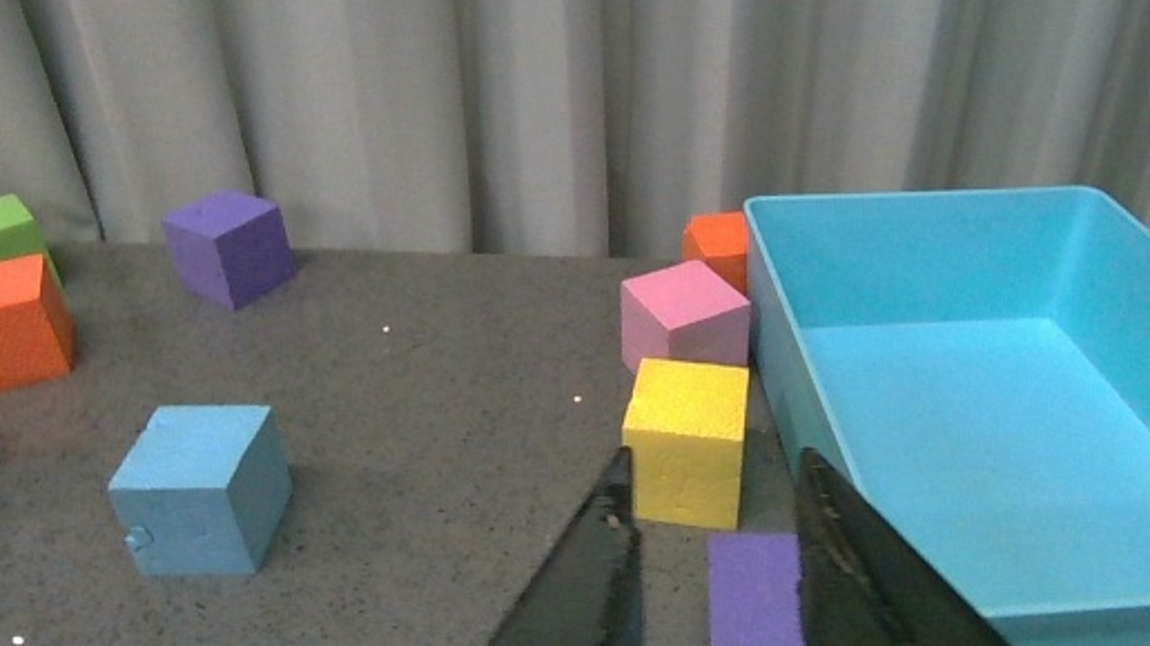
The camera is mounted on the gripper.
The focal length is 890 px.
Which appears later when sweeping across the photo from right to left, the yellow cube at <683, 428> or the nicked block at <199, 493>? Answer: The nicked block.
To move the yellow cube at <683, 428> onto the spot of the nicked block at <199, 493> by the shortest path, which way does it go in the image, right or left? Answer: Left.
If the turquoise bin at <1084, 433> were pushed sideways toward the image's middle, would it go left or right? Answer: Left.
